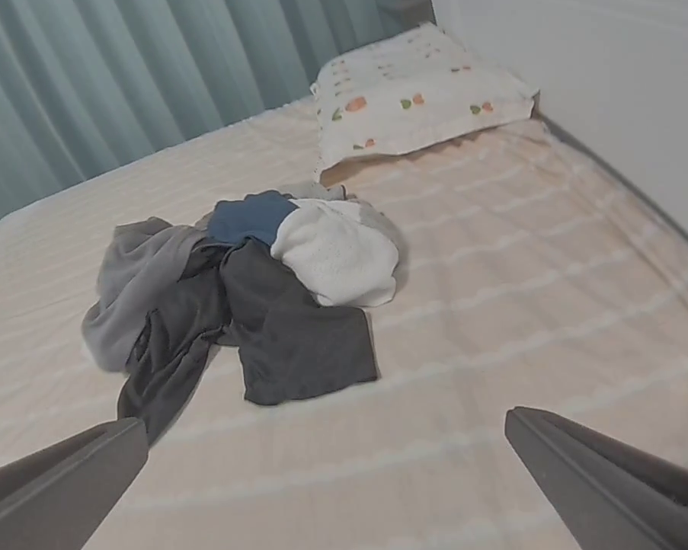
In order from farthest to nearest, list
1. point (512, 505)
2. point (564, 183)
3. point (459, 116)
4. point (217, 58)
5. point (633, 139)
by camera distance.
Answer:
point (217, 58), point (459, 116), point (564, 183), point (633, 139), point (512, 505)

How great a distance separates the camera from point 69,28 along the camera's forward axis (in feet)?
3.96

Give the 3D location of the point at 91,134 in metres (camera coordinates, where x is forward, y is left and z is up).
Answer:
(1.527, 1.165, 0.624)

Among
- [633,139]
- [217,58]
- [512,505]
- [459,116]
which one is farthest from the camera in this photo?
[217,58]

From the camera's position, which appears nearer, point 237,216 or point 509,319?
point 509,319

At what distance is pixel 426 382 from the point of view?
38.2cm

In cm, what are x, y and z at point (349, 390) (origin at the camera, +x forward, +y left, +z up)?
(40.2, -0.6, -11.8)

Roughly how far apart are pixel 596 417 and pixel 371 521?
0.676 ft

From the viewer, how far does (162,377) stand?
45.5 centimetres

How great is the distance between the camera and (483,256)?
0.48 meters

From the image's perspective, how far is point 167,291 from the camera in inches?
19.92

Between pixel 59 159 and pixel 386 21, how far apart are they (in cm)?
164.8

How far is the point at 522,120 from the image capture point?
2.129ft

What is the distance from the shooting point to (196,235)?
1.764ft

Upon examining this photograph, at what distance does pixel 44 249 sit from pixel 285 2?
121.7cm

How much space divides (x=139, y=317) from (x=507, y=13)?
789 mm

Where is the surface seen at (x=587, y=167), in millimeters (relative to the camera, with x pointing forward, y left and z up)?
(511, -355, 147)

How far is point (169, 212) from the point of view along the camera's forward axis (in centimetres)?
84.5

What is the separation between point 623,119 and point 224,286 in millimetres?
551

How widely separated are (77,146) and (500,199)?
1.85 meters

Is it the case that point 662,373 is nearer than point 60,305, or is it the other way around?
point 662,373

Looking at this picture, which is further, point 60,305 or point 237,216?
point 60,305

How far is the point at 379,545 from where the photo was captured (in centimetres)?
28.4
